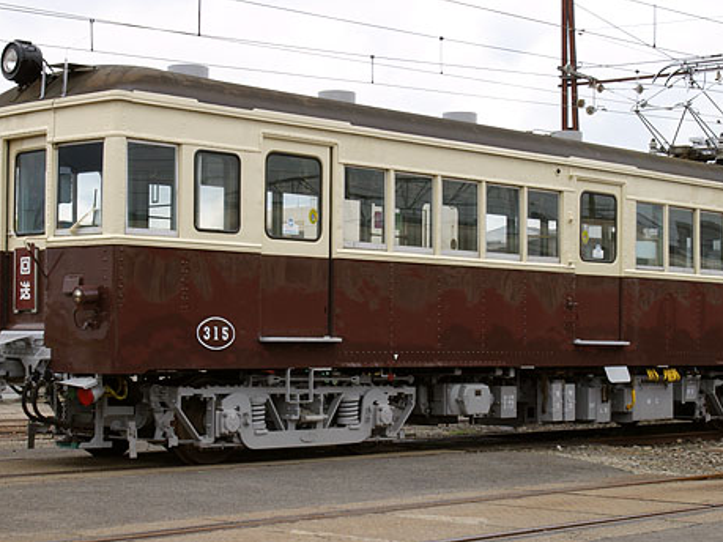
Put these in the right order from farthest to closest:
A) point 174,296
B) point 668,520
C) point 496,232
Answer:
1. point 496,232
2. point 174,296
3. point 668,520

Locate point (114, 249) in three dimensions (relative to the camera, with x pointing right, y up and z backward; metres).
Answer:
(-2.33, 0.20, -12.46)

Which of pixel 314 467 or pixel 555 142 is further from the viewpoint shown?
pixel 555 142

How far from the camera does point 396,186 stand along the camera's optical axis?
579 inches

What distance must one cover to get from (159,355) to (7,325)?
1.94 m

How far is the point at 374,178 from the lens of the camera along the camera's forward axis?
1450 centimetres

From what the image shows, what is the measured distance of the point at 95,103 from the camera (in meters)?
12.7

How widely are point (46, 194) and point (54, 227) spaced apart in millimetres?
338

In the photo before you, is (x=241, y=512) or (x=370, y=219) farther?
(x=370, y=219)

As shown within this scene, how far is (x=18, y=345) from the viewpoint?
13.0m

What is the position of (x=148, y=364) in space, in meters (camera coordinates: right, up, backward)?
(-2.03, -0.89, -12.62)

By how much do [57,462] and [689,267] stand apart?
9419 millimetres

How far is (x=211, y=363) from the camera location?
13084mm

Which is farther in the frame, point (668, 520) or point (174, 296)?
point (174, 296)

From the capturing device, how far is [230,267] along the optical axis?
1321 cm

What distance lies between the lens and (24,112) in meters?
13.5

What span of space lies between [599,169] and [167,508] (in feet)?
28.7

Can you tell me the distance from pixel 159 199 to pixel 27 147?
1.71 metres

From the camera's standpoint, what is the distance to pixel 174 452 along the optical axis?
45.2 feet

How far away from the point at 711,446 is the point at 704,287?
2681 millimetres

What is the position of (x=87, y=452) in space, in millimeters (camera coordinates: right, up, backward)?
(-3103, -2061, -14996)

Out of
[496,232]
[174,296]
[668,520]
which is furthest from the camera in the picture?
[496,232]

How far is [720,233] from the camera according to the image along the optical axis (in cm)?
1913
